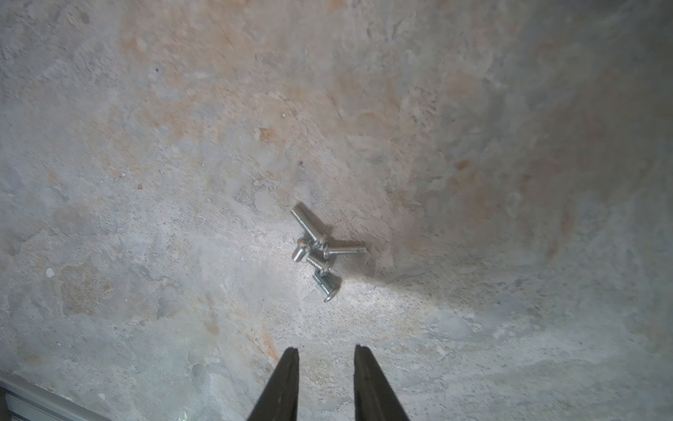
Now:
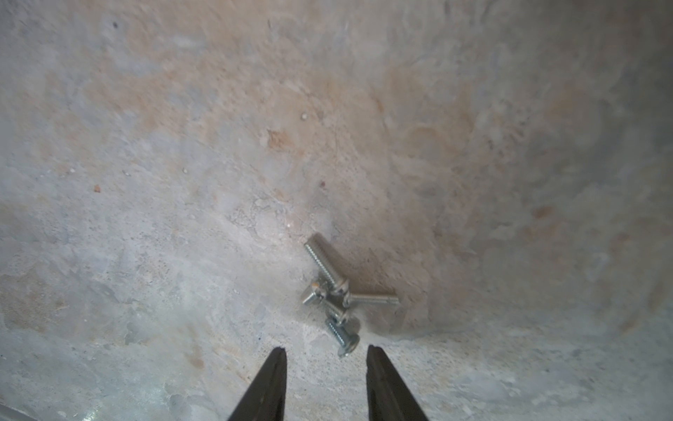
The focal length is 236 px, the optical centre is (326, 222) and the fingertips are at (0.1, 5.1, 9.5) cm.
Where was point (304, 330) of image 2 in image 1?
[297, 288]
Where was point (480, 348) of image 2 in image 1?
[440, 288]
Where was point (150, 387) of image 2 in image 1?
[176, 359]
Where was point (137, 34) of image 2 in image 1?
[171, 74]
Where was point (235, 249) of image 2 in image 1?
[240, 222]
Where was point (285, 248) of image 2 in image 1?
[278, 217]
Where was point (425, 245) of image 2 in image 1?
[381, 202]
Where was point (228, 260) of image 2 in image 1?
[235, 232]
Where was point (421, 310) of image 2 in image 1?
[387, 258]
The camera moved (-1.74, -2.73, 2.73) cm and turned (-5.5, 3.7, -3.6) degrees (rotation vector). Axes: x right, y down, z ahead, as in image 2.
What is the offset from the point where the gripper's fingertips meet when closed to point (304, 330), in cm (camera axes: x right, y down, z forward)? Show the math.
Match in image 1: (297, 288)
Lens distortion: small
With the camera's turn undone = (297, 288) rotated by (5.5, -3.7, 3.6) degrees = (279, 262)
Parallax in y = 262 - 330 = -68 px
Pixels from centre = 262 - 222 = 40 px
Depth = (focal length · move down - pixels from centre · move ahead) / parallax = (236 · (-2.73) - 40 · 2.73) / (-68) = (-644.28 - 109.2) / (-68) = -753.48 / (-68) = 11.1 cm
Right of the camera ≈ -1.0 cm
Down from the camera ≈ 4.7 cm
Offset = (right, down, depth) - fingertips = (-1.0, 4.7, 11.1) - (0.1, 5.1, 9.5) = (-1.1, -0.4, 1.6) cm
Between the fingers? no
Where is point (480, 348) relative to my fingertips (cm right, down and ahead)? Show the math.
Match in image 1: (440, 288)
Lens distortion: small
With the camera's turn undone = (440, 288) rotated by (5.5, -3.7, 3.6) degrees = (416, 269)
Parallax in y = 269 - 348 = -79 px
Pixels from centre = 269 - 222 = 47 px
Depth = (focal length · move down - pixels from centre · move ahead) / parallax = (236 · (-2.73) - 47 · 2.73) / (-79) = (-644.28 - 128.31) / (-79) = -772.59 / (-79) = 9.8 cm
Right of the camera ≈ 6.4 cm
Down from the camera ≈ 4.9 cm
Offset = (right, down, depth) - fingertips = (6.4, 4.9, 9.8) - (0.1, 5.1, 9.5) = (6.3, -0.2, 0.3) cm
Between the fingers? no
